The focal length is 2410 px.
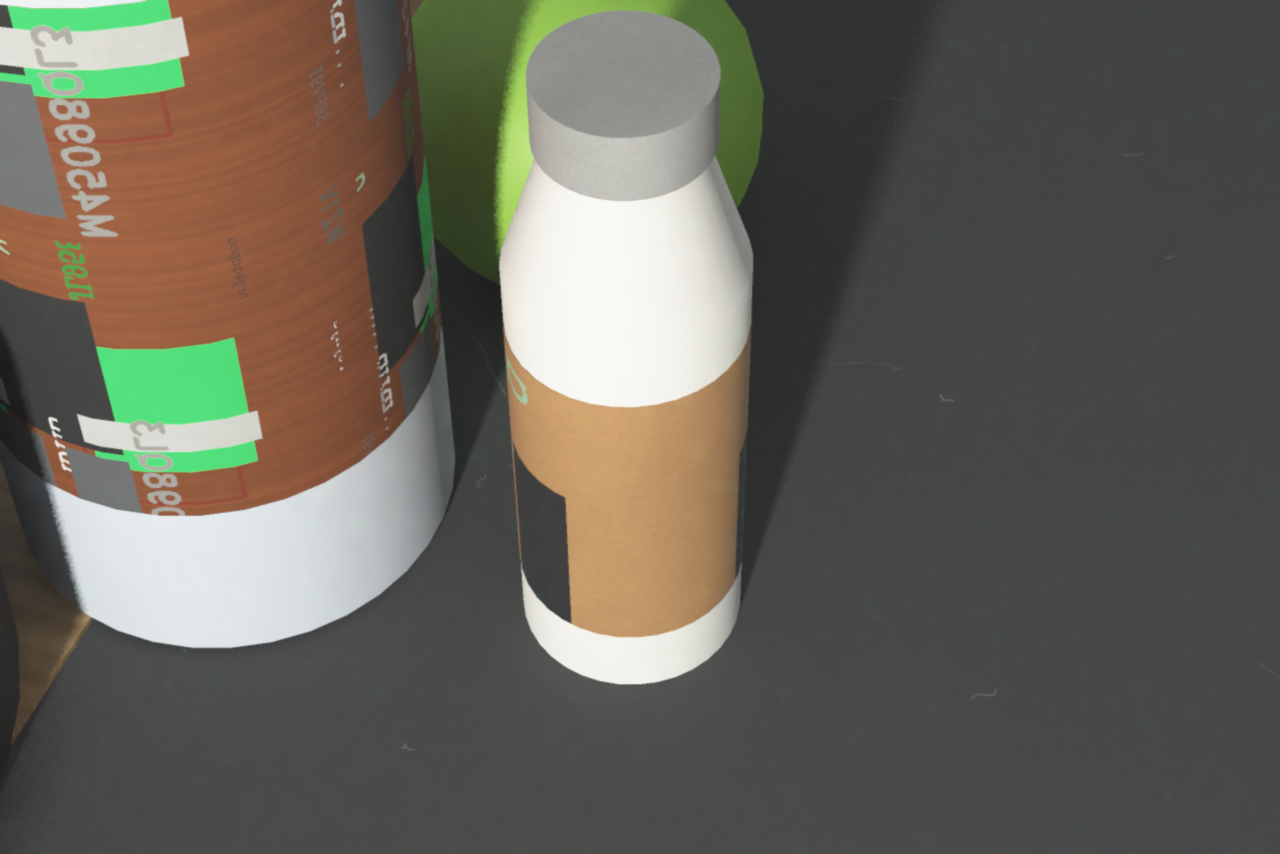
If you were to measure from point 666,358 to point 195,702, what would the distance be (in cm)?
12.6

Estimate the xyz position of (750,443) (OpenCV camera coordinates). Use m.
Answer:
(0.023, 0.003, 0.496)

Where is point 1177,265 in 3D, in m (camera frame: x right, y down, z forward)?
(0.118, -0.035, 0.529)

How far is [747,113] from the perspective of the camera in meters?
0.49

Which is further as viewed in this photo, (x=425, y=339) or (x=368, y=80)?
(x=425, y=339)

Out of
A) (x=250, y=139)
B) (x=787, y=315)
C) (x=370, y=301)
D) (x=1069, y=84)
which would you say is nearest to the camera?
(x=250, y=139)

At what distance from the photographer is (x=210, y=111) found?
1.195 feet

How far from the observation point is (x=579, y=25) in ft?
1.24

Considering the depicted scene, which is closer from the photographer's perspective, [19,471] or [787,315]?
[19,471]

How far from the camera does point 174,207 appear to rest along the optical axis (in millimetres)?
376

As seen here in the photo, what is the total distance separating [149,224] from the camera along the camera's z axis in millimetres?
378

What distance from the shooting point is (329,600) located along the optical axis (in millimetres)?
461

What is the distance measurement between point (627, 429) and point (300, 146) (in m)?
0.07

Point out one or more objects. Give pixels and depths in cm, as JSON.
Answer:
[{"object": "bottle", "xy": [627, 352], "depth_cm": 38.8}]

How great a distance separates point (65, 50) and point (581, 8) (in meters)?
0.15

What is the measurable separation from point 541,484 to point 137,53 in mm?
111

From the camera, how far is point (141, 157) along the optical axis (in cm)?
36.7

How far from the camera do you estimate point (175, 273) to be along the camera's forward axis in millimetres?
386
